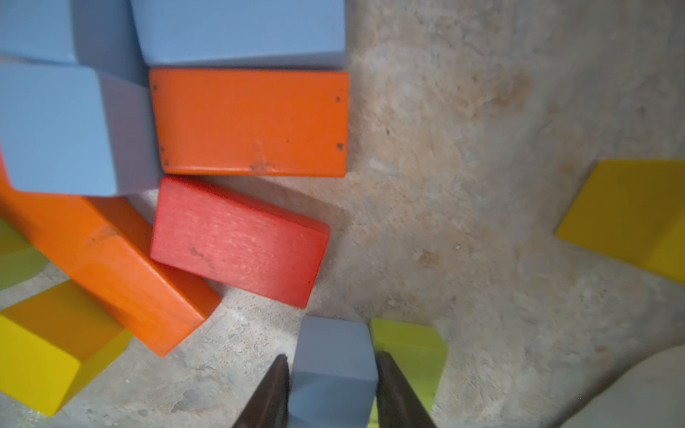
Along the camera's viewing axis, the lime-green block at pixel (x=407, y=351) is 9.6 centimetres out.
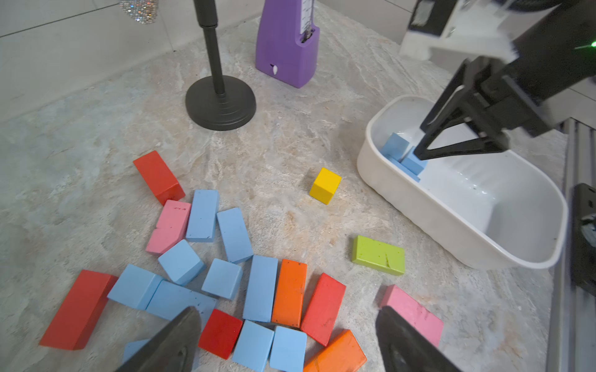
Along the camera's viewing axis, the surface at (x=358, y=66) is 44.6 centimetres out.
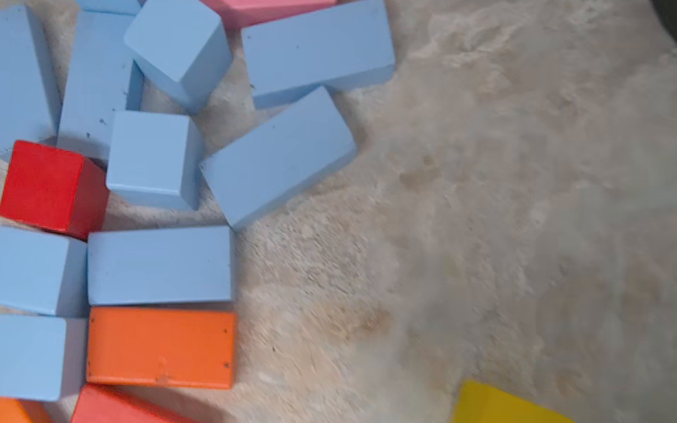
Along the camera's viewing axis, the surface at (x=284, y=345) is 20.3 centimetres out.
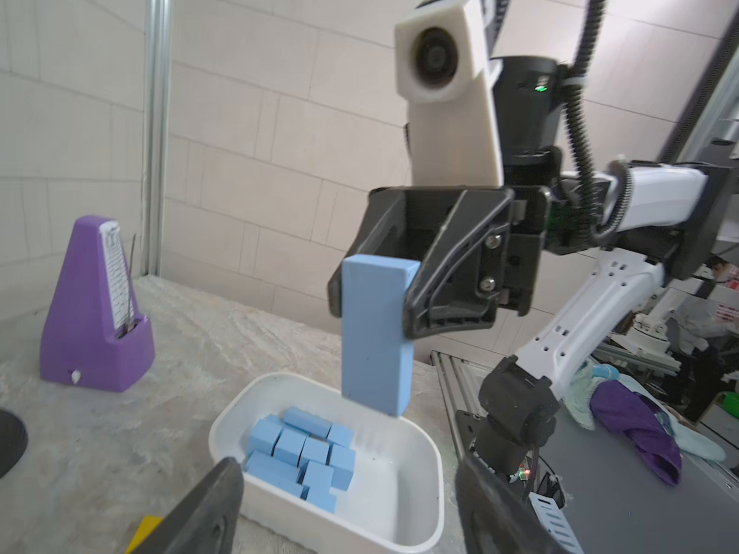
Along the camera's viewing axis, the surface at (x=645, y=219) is 33.1 centimetres out.
